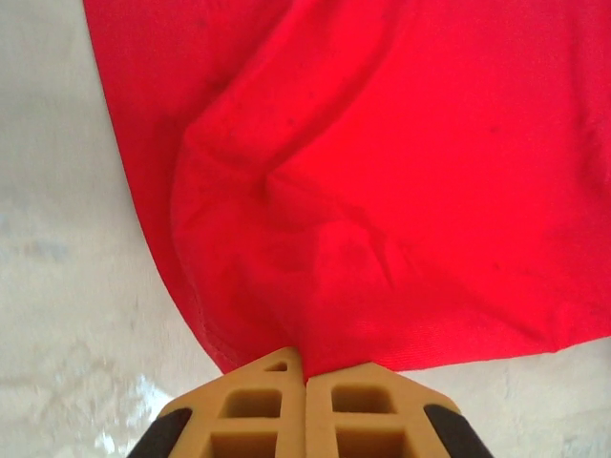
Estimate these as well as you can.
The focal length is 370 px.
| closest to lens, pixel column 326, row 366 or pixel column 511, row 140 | Pixel column 326, row 366. |
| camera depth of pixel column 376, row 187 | 24.5 cm. |
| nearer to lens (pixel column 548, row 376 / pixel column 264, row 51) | Pixel column 264, row 51. |
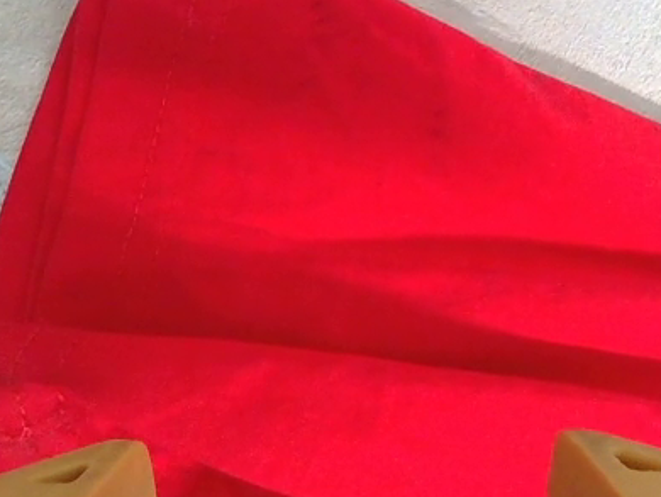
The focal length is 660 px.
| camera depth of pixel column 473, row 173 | 14.1 cm. |
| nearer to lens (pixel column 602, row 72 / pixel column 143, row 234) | Pixel column 143, row 234. |
